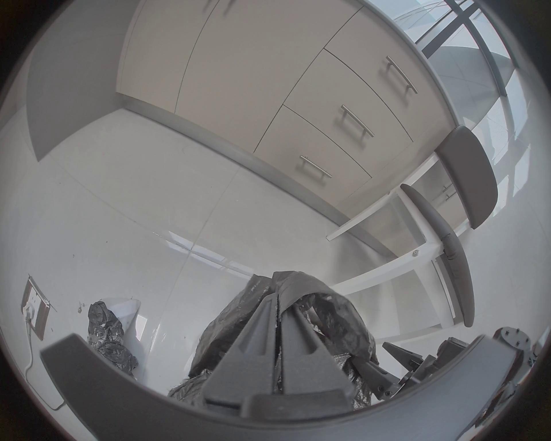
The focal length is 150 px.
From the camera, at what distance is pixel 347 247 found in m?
0.779

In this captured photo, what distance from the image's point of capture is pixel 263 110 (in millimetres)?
427

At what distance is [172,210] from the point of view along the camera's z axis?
38.2 cm

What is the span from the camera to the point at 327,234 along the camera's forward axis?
2.395 ft

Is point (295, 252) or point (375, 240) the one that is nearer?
point (295, 252)

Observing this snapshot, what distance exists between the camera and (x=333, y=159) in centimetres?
51.9

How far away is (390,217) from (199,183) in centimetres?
91.1

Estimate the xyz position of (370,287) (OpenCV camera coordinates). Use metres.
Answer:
(0.543, 0.382, 0.711)

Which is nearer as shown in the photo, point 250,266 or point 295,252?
point 250,266

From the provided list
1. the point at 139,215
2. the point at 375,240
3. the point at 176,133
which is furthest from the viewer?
the point at 375,240

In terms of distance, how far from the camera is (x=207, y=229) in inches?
16.34

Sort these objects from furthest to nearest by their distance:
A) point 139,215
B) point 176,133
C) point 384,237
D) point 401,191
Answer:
point 384,237 > point 176,133 > point 401,191 > point 139,215

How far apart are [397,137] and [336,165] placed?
0.848 feet

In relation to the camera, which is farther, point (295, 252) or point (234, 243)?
point (295, 252)

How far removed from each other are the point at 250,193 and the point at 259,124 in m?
0.265

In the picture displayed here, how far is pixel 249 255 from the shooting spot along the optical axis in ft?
1.470

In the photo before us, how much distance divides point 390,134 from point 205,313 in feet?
2.578

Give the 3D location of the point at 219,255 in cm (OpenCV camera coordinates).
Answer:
(-15.7, 9.8, 39.5)

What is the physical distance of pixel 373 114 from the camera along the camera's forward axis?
1.202 ft

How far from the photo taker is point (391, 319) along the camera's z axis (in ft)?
2.221

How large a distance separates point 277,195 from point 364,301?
690 mm

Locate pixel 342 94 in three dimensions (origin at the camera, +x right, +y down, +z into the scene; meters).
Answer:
(0.208, -0.394, 0.347)

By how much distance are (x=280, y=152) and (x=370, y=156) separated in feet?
1.137
